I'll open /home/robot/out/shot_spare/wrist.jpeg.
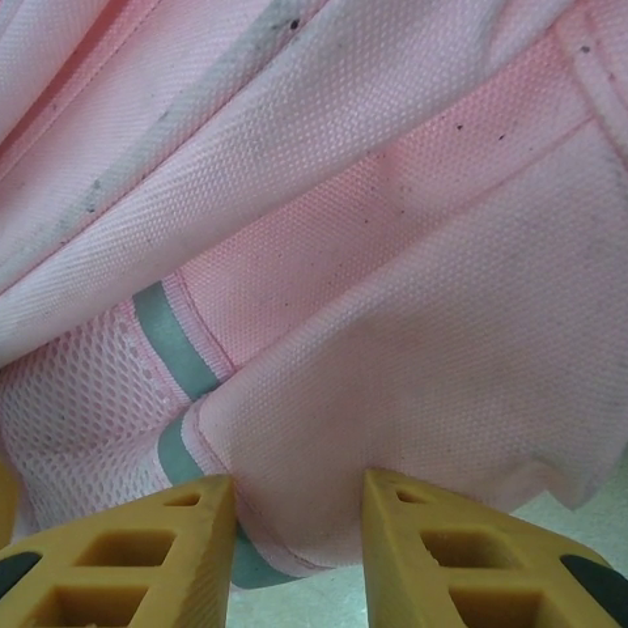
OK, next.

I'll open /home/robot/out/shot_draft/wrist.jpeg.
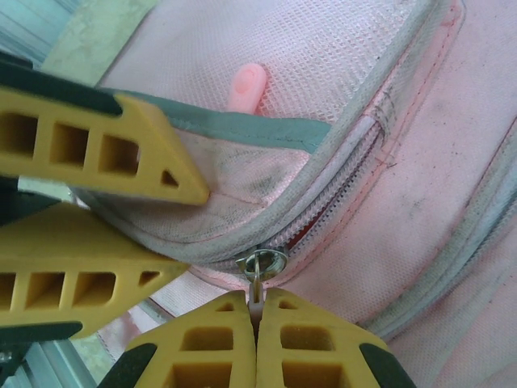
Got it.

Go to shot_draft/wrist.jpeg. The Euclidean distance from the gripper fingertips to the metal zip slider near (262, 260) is 1.9 centimeters.
